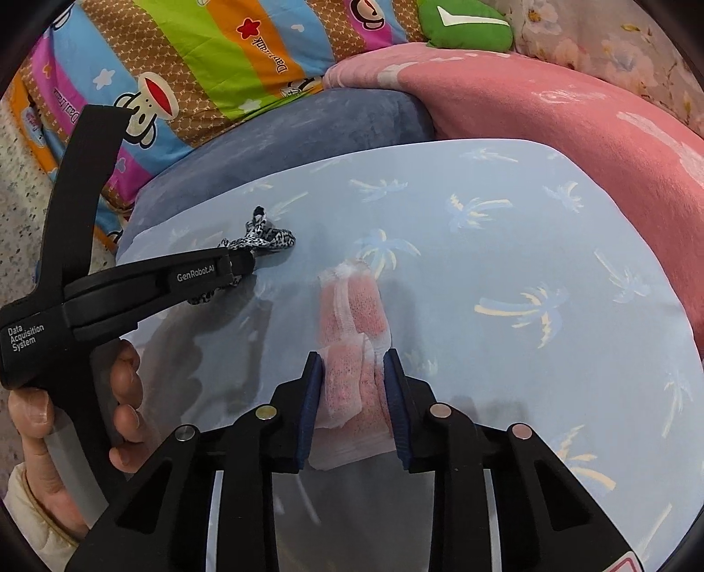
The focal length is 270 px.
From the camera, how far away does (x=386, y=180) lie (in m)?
0.221

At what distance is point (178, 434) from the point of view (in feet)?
0.199

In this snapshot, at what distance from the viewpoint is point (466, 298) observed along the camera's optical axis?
136mm

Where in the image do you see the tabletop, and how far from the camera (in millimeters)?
(528, 219), 157 millimeters

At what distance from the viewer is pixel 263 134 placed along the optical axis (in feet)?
1.661

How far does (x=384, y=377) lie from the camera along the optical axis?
10.6cm

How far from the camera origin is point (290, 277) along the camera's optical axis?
178 millimetres

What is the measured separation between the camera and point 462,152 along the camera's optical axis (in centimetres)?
23.0

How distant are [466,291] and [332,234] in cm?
10.3

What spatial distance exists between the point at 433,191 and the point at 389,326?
0.399 feet

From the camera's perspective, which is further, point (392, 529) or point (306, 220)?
point (306, 220)

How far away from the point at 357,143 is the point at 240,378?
18.98 inches

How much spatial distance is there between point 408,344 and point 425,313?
0.065 feet

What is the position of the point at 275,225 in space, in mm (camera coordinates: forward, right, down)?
(222, -67, -61)

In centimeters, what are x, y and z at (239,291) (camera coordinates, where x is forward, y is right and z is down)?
(18.5, -8.2, -0.4)

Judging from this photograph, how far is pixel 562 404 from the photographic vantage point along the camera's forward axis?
0.090 meters

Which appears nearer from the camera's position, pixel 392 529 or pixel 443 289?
pixel 392 529

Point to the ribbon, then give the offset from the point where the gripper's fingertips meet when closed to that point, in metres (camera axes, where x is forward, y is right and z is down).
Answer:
[273, 237], offset (0.060, -0.059, -0.079)

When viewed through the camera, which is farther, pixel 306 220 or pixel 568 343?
pixel 306 220
